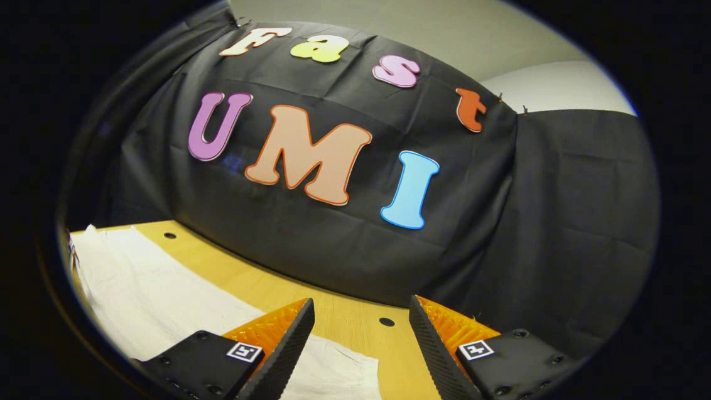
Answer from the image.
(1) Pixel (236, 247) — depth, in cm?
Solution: 62.1 cm
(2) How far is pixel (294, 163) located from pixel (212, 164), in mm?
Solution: 315 mm
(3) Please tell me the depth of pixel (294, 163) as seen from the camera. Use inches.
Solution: 23.2 in
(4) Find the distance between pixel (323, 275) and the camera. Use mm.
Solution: 641 mm
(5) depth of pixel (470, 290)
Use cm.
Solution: 71.3 cm
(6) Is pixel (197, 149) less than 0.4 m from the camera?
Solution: No
